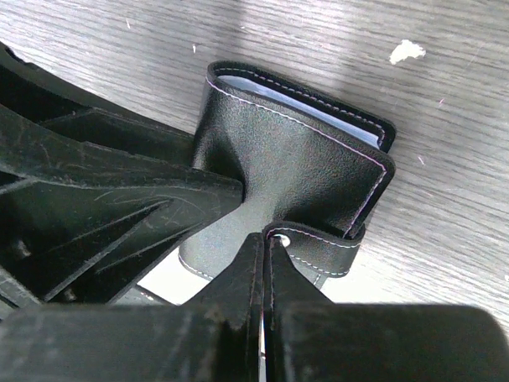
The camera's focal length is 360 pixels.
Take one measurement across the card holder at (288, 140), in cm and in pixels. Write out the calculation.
Physical size ≈ 7.6 cm
Edge pixels: (193, 166), (382, 191)
Apparent size = √((382 - 193)² + (191 - 166)²) = 191 px
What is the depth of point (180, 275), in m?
0.232
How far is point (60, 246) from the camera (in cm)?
11.1
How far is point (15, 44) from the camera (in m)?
0.194
